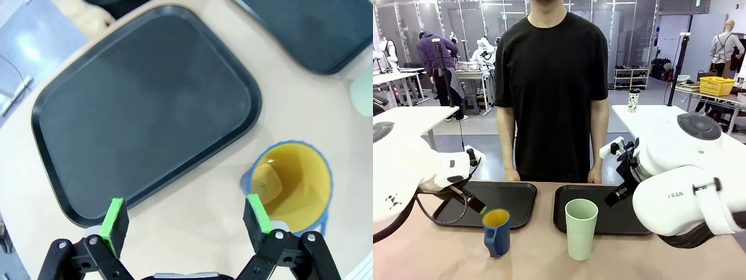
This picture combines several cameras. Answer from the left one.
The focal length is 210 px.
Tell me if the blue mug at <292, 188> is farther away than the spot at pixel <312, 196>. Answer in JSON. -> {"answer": true}
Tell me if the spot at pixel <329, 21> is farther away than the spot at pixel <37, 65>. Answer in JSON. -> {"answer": false}
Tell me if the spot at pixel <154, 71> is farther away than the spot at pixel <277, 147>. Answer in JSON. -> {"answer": true}
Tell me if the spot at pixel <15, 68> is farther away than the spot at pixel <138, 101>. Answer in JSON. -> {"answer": true}
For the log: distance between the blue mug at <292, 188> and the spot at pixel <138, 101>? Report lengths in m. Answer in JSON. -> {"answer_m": 0.240}
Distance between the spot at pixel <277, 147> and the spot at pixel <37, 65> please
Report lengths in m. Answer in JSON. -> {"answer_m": 2.044}
